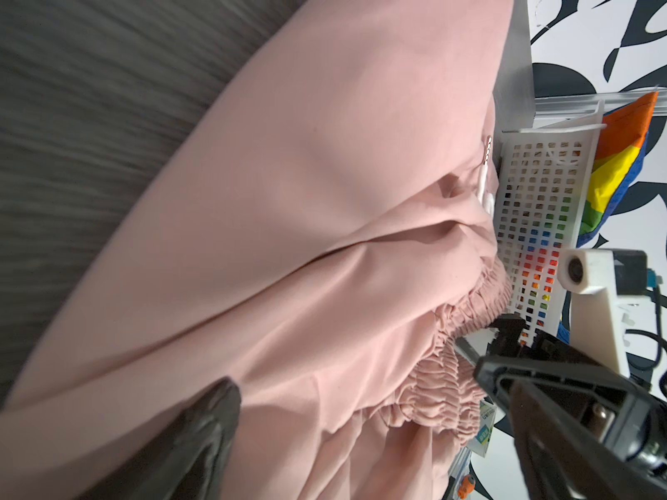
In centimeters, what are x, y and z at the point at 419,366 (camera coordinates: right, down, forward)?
(5.5, 6.8, 17.3)

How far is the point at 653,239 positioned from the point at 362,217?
0.72 m

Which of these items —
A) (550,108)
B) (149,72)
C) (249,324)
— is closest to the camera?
(149,72)

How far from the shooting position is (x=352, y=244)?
0.12 m

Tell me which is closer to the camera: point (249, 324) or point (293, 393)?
point (249, 324)

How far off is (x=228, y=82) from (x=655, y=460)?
11.65 inches

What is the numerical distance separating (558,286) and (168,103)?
38.8 centimetres

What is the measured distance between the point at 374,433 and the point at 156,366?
0.14m

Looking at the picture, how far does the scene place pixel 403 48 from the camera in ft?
0.28

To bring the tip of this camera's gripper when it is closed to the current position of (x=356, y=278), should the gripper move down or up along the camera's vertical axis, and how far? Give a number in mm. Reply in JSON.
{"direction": "up", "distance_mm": 37}

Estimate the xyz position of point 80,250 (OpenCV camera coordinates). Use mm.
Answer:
(-55, 0, 70)

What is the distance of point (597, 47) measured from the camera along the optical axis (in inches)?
16.17

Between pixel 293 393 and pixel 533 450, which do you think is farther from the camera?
pixel 293 393

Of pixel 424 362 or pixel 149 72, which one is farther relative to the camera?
pixel 424 362

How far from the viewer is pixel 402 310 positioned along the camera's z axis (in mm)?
124

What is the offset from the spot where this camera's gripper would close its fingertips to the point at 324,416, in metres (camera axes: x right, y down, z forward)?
(-0.015, 0.023, 0.036)

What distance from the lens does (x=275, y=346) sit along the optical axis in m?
0.10

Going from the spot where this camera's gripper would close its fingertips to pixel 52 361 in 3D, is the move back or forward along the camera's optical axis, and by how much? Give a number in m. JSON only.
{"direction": "back", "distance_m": 0.024}

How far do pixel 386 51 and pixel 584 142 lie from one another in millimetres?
334

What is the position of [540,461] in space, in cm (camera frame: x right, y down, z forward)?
(6.0, 5.7, 7.5)

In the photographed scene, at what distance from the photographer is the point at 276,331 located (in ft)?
0.34

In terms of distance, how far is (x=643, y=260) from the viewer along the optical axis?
16.6 cm

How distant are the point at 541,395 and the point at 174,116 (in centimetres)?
12.5

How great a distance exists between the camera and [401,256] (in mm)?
124

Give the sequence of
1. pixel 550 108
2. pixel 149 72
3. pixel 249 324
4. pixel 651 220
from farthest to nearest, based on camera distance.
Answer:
pixel 550 108 → pixel 651 220 → pixel 249 324 → pixel 149 72

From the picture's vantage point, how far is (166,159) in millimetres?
77

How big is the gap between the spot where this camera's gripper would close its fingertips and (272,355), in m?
0.04
